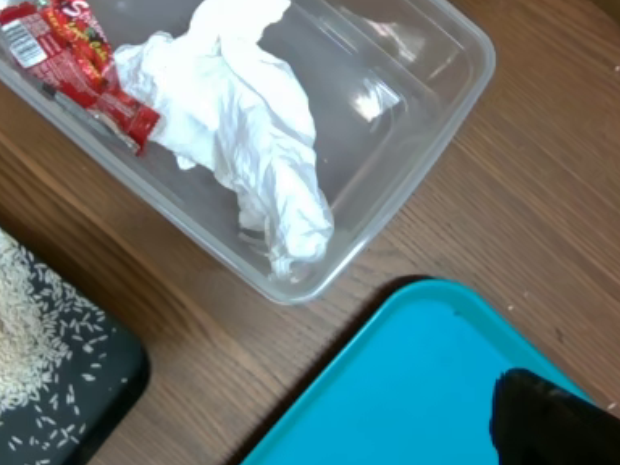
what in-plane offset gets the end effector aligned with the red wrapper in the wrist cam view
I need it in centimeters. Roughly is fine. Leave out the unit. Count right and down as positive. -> -13, -2
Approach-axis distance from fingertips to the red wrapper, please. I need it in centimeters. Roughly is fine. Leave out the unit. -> 29
